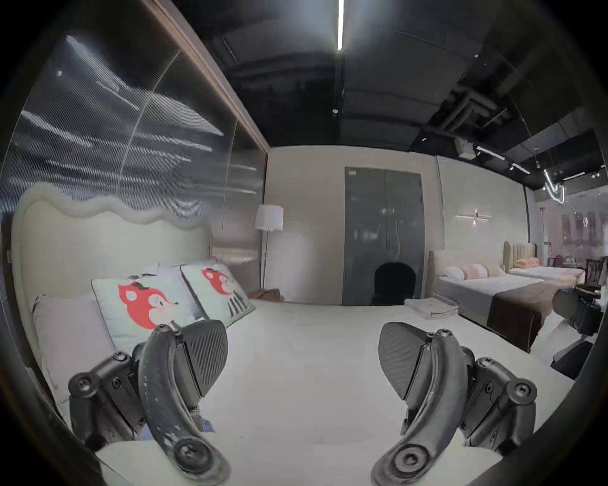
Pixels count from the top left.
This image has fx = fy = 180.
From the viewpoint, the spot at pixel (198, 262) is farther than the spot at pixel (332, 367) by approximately 0.62 m.
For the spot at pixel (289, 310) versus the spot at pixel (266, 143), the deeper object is the spot at pixel (266, 143).
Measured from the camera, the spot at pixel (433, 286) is 2.45 m away.
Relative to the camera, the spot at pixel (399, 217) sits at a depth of 2.75 m.
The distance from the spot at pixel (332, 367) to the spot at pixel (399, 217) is 2.80 m.
